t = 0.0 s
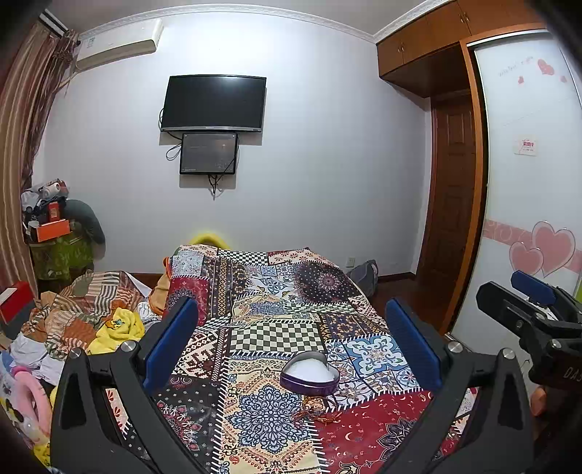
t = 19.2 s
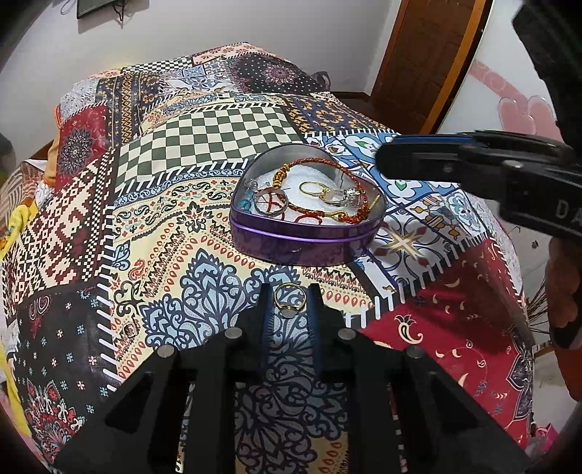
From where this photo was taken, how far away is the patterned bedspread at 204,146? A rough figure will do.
The camera is 20 centimetres from the patterned bedspread at 204,146.
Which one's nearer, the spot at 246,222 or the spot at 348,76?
The spot at 246,222 is closest.
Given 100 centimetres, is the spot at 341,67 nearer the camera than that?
nope
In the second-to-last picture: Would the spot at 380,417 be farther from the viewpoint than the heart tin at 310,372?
nope
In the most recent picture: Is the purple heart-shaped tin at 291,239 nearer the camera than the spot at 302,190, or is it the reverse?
Going with the purple heart-shaped tin at 291,239.
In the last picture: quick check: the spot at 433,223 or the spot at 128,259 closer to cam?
That would be the spot at 128,259.
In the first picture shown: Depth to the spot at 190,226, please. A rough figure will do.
That's 152 centimetres.
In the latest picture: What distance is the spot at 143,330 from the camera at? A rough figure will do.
11 centimetres.
